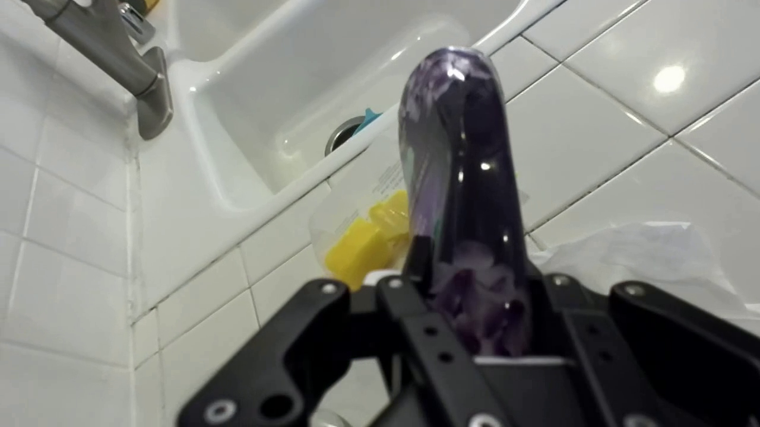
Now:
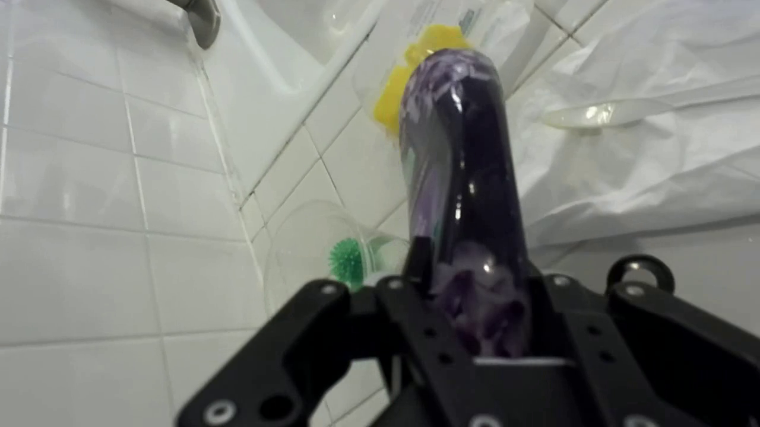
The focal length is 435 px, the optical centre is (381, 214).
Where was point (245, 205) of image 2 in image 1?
[140, 321]
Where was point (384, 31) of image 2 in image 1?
[349, 180]
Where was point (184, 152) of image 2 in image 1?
[85, 244]
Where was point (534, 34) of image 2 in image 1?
hidden
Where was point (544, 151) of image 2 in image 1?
hidden
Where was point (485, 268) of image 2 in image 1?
moved
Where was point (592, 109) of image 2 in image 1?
hidden
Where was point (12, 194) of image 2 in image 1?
out of view
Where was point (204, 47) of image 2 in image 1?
[145, 138]
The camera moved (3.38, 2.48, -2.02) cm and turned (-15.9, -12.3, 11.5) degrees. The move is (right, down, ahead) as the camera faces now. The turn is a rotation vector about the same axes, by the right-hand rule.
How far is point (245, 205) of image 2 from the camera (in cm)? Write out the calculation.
In image 1: (140, 321)
Lens distortion: small
Without the rotation = (140, 321) rotated by (15.9, 12.3, -11.5) degrees = (268, 226)
Shift in x = 268 − 245 = 23 px
Pixels from centre = 268 − 381 = -113 px
Depth = (focal length × move right − pixels from centre × move ahead) / shift = (435 × 3.38 − (-113) × (-2.02)) / 23 = (1470.3 − 228.26) / 23 = 1242.04 / 23 = 54.0 cm
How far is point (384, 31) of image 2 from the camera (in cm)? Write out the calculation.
In image 1: (349, 180)
Lens distortion: small
Without the rotation = (349, 180) rotated by (15.9, 12.3, -11.5) degrees = (424, 50)
Shift in x = 424 − 384 = 40 px
Pixels from centre = 424 − 381 = 43 px
Depth = (focal length × move right − pixels from centre × move ahead) / shift = (435 × 3.38 − 43 × (-2.02)) / 40 = (1470.3 − (-86.86)) / 40 = 1557.16 / 40 = 38.9 cm
